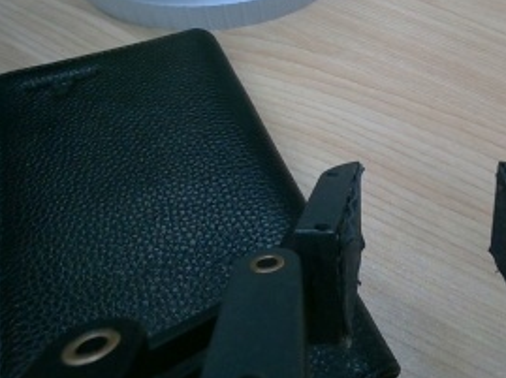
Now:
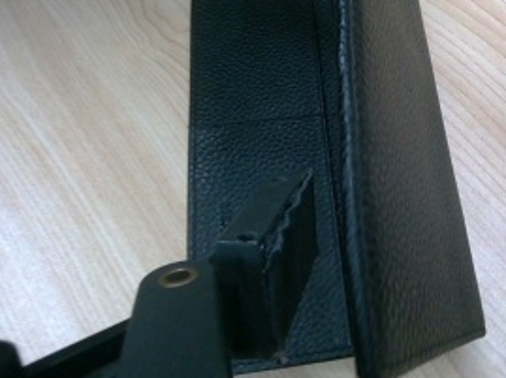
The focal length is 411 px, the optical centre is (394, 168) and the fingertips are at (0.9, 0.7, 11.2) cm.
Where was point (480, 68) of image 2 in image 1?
[349, 123]
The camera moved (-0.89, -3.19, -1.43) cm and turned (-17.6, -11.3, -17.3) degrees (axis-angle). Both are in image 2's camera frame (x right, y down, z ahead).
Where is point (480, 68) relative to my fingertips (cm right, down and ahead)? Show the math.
Match in image 1: (349, 123)
Lens distortion: small
Corrected for the turn = (349, 123) rotated by (17.6, 11.3, 17.3) degrees = (467, -12)
Shift in y = -12 - 68 = -80 px
Pixels from centre = -12 - 168 = -180 px
Depth = (focal length * move down - pixels from centre * move ahead) / shift = (411 * (-3.19) - (-180) * (-1.43)) / (-80) = (-1311.09 - 257.4) / (-80) = -1568.49 / (-80) = 19.6 cm
Right of the camera = (x - centre x) * depth / focal length = (480 - 394) * 19.6 / 411 = 4.1 cm
Down from the camera = (y - centre y) * depth / focal length = (68 - 168) * 19.6 / 411 = -4.8 cm
Offset = (right, down, depth) - fingertips = (4.1, -4.8, 19.6) - (0.9, 0.7, 11.2) = (3.2, -5.5, 8.4) cm
Would closing now pinch that exact spot? no
